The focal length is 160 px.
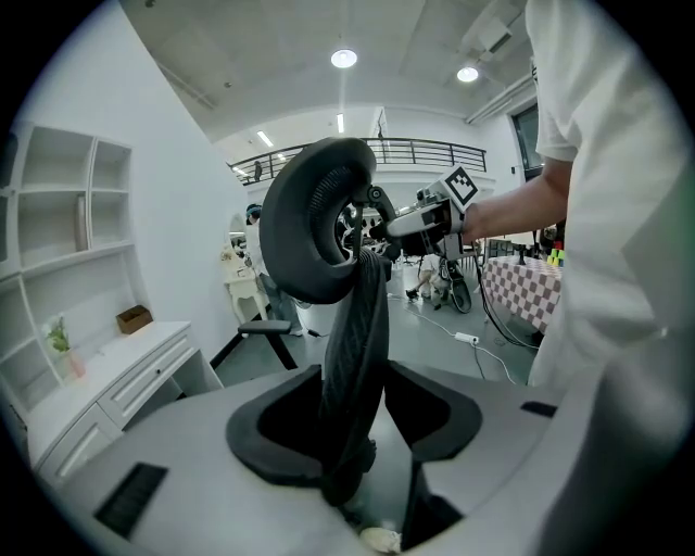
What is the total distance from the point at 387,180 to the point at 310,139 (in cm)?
439.9

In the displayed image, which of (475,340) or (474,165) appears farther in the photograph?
(474,165)

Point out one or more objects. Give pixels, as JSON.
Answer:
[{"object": "backrest", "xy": [316, 223]}]

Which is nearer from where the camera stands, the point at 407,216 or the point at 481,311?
the point at 407,216

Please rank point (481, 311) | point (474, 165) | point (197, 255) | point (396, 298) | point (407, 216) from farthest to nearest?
point (474, 165)
point (396, 298)
point (481, 311)
point (197, 255)
point (407, 216)

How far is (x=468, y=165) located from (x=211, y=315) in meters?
6.603

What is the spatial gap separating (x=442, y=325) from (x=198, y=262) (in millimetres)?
2736

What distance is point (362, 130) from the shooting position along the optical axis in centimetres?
527.9

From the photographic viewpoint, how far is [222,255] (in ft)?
5.399

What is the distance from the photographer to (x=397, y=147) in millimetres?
3744

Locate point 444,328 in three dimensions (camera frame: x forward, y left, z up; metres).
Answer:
(1.669, -1.087, -0.572)

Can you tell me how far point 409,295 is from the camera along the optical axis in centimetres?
256.4

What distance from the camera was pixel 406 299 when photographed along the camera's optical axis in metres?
2.560

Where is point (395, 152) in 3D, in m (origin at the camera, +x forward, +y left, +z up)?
(3.823, -1.302, 3.527)

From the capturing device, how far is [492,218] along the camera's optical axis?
0.232m

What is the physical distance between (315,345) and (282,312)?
584mm

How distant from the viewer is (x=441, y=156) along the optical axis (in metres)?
3.672

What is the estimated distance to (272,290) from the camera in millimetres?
1777
